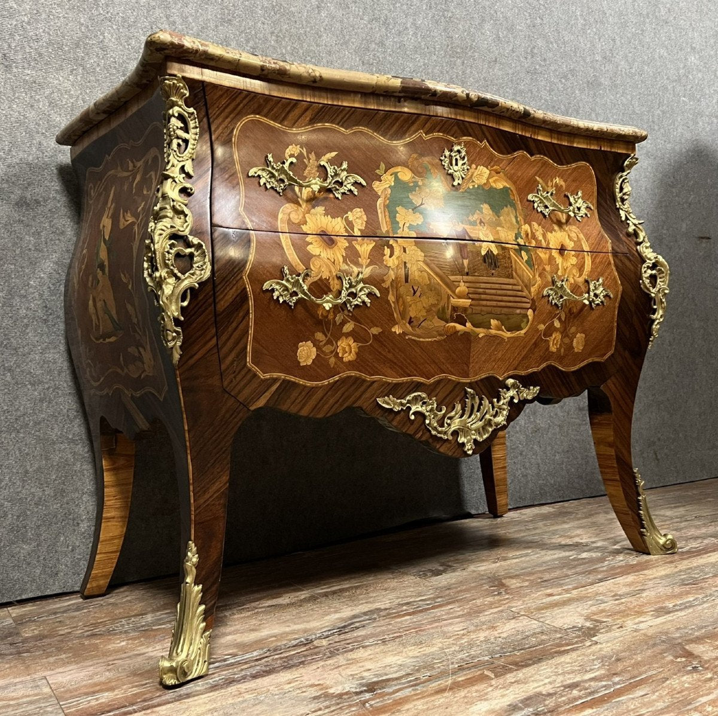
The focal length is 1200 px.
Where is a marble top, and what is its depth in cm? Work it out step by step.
Pixel: (319, 77)
Edge pixels: (82, 112), (646, 133)
Size in the image = √((646 − 82)² + (133 − 112)²) = 564 px
Real size ≈ 97.2 cm
Distance = focal length × real size ÷ size in the image = 1200 × 97.2 ÷ 564 = 206.8 cm
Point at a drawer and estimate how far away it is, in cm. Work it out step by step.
Pixel: (387, 178)
Edge pixels: (215, 152), (593, 204)
Size in the image = √((593 − 215)² + (204 − 152)²) = 382 px
Real size ≈ 67.4 cm
Distance = focal length × real size ÷ size in the image = 1200 × 67.4 ÷ 382 = 211.7 cm
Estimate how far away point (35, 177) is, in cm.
237.9
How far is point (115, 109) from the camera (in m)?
2.159
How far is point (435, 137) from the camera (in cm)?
217.2
